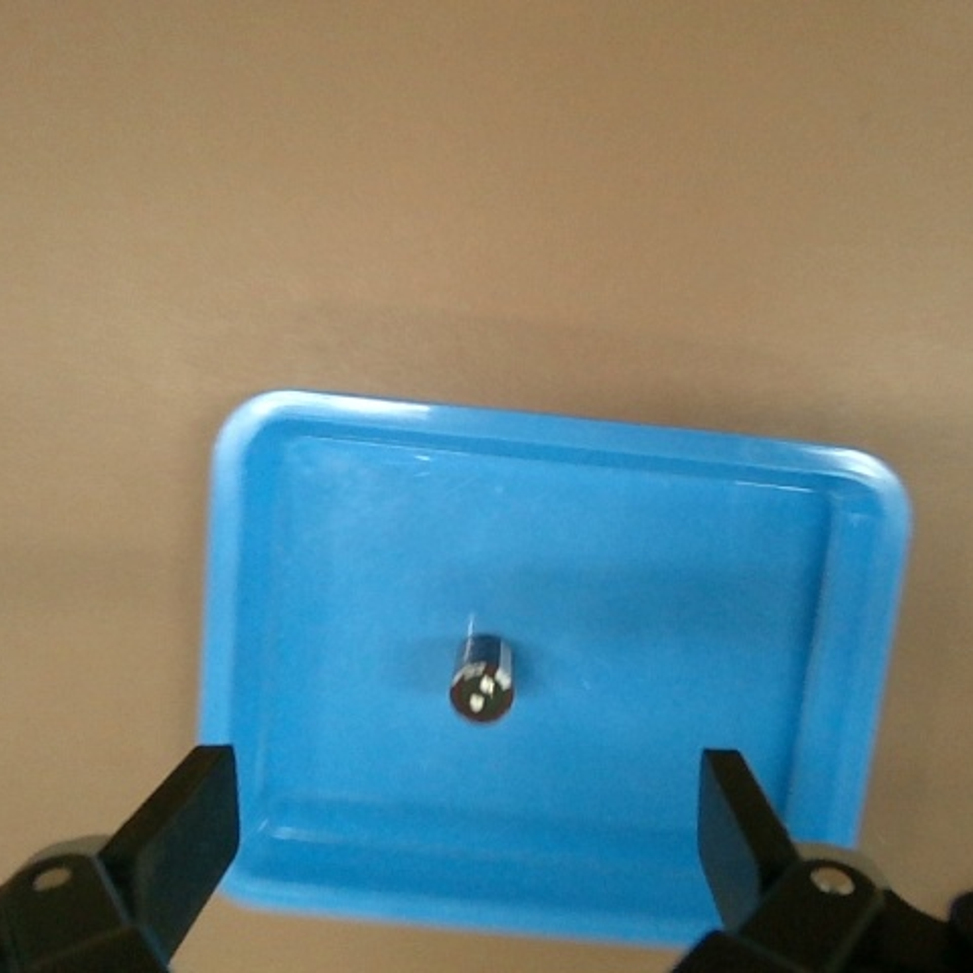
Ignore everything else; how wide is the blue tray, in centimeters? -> The estimated width of the blue tray is 33.4 cm.
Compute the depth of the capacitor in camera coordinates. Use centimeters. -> The depth of the capacitor is 36.1 cm.
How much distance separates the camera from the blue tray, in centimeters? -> In this image, the depth of the blue tray is roughly 40.8 cm.
